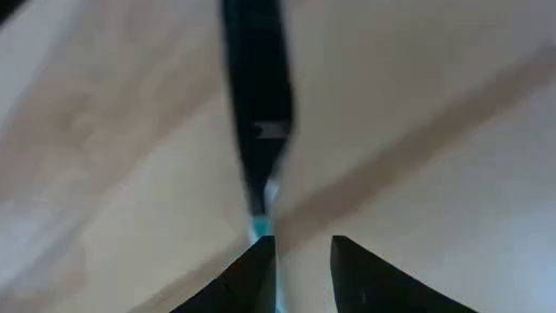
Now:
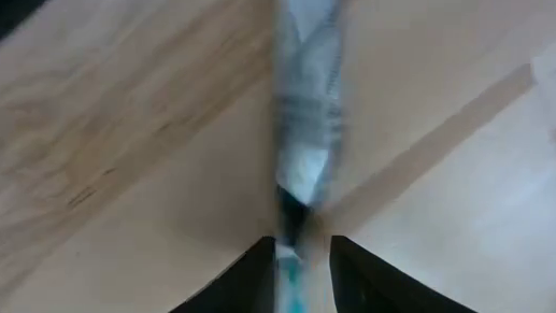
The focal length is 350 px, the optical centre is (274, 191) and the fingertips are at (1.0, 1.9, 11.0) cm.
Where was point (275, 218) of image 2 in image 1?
[246, 204]
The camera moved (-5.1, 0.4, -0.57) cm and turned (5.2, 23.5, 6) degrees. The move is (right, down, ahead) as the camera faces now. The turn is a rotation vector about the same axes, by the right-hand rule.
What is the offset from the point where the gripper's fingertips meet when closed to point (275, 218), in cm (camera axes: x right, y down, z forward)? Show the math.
Match in image 1: (246, 204)
Lens distortion: small
With the camera's turn undone = (246, 204) rotated by (-5.2, -23.5, -6) degrees = (90, 252)
Parallax in x = 90 − 275 = -185 px
Pixels from centre = 90 − 274 = -184 px
Depth = (focal length × move right − pixels from centre × move ahead) / parallax = (350 × (-5.1) − (-184) × (-0.57)) / (-185) = (-1785 − 104.88) / (-185) = -1889.88 / (-185) = 10.2 cm
Right of the camera = (x − centre x) × depth / focal length = (275 − 274) × 10.2 / 350 = 0.0 cm
Down from the camera = (y − centre y) × depth / focal length = (218 − 191) × 10.2 / 350 = 0.8 cm
Offset = (right, down, depth) − fingertips = (0.0, 0.8, 10.2) − (1.0, 1.9, 11.0) = (-1.0, -1.1, -0.8) cm
Between the fingers? maybe
